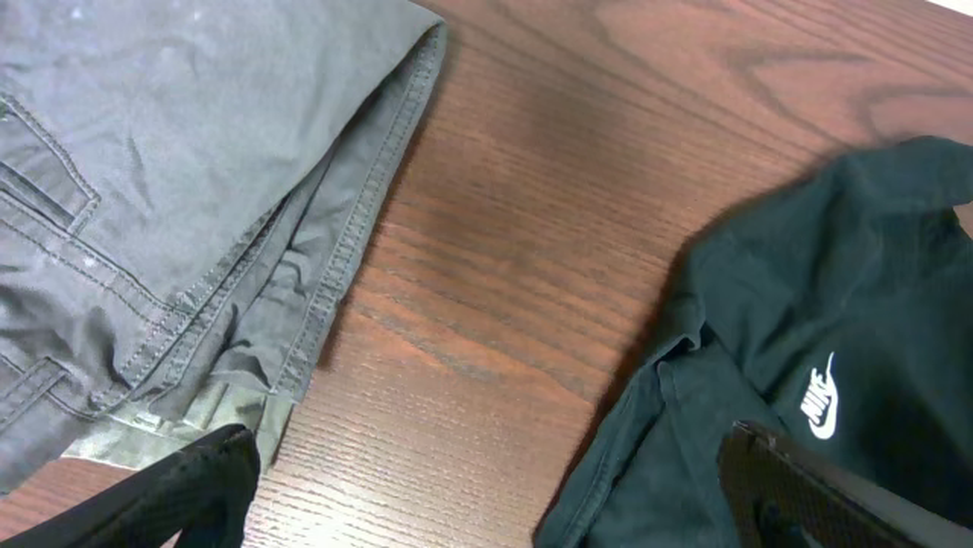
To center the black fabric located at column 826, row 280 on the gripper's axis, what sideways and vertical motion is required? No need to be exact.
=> 20cm right / 6cm down.
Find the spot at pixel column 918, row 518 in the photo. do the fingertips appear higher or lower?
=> Higher.
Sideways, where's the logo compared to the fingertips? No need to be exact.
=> 19cm right.
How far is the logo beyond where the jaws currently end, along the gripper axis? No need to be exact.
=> 15cm.
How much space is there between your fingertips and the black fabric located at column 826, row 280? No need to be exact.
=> 29cm.
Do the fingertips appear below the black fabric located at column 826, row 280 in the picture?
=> Yes.
